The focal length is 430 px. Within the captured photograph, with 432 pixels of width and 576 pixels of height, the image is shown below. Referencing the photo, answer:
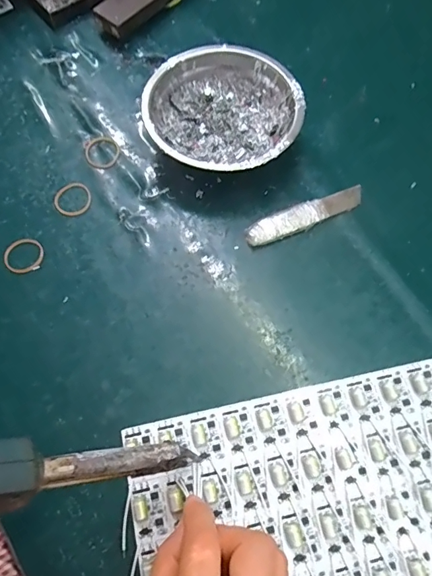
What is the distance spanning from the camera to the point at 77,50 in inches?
16.44

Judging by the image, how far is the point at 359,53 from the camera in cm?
42.4

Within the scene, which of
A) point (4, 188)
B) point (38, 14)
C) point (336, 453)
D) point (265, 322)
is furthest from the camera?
point (38, 14)

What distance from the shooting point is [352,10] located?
0.442 m

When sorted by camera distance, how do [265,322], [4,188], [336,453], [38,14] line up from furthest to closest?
[38,14] → [4,188] → [265,322] → [336,453]

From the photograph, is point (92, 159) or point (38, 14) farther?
point (38, 14)

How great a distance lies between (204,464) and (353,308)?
156 millimetres

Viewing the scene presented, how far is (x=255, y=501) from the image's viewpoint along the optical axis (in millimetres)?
277

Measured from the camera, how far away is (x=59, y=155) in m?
0.376

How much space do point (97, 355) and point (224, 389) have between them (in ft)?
0.310

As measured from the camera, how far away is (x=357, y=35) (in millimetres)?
432

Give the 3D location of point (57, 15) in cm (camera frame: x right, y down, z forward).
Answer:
(-15.5, -26.6, 42.4)

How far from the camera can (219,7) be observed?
17.34 inches

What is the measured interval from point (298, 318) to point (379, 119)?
206mm

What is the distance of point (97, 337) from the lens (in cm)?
31.8

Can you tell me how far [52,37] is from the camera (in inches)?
16.65

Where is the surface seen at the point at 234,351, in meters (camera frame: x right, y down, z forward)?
(0.013, 0.046, 0.313)

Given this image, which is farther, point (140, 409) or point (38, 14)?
point (38, 14)

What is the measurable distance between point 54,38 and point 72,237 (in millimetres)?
221

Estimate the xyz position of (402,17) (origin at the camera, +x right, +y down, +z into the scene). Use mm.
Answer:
(189, -274, 439)

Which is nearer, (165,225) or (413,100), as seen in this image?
(165,225)

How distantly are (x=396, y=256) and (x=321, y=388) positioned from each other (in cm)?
12.3

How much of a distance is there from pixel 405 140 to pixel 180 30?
24.3 centimetres
